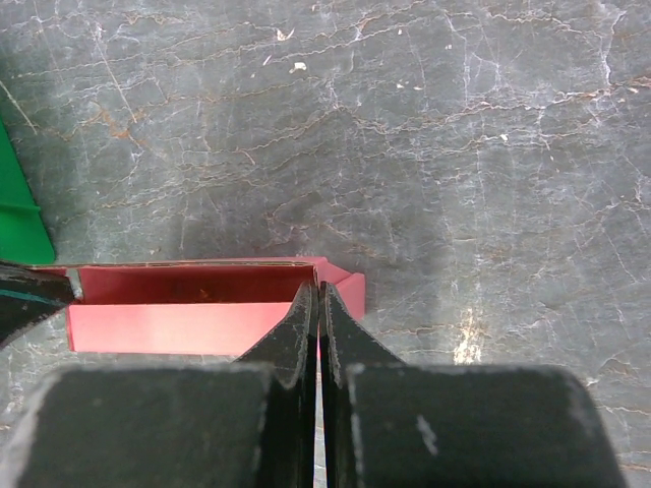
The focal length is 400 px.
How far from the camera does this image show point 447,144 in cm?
22.5

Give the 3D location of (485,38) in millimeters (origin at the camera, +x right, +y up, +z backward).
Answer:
(91, 117, -222)

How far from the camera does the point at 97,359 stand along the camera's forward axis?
28.4 centimetres

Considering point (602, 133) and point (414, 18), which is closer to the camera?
point (602, 133)

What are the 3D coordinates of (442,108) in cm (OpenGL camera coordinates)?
(6.8, 7.8, -22.6)

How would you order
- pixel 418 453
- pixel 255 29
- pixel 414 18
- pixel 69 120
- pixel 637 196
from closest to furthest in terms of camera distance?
pixel 418 453 < pixel 637 196 < pixel 414 18 < pixel 255 29 < pixel 69 120

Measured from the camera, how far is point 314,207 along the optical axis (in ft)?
0.793

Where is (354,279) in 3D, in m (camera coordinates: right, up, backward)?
(0.017, -0.019, -0.218)

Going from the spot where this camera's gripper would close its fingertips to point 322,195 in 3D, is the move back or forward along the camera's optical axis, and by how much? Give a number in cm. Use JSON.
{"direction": "forward", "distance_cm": 9.2}

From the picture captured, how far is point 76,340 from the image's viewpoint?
0.175 meters

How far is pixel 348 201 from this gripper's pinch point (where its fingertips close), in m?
0.099

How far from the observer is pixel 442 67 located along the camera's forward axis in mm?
227

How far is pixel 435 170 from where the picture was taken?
0.225 m

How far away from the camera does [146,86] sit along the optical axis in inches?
10.86

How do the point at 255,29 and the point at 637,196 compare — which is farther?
the point at 255,29

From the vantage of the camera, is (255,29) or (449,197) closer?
(449,197)

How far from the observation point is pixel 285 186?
247 mm

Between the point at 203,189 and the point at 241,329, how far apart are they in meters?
0.129

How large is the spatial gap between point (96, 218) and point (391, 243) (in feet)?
0.683

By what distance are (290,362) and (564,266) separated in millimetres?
185

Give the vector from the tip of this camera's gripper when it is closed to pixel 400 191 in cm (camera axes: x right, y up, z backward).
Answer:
(4.6, 4.9, -8.1)

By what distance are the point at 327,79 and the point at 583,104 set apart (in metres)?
0.143

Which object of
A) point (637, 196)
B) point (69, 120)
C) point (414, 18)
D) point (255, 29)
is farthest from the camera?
point (69, 120)

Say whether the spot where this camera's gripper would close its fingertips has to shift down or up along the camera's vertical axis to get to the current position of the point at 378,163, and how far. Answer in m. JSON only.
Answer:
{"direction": "up", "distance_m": 0.066}

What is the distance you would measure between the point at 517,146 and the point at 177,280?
0.192 meters

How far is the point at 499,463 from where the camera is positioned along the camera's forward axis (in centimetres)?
2.9

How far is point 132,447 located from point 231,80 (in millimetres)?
265
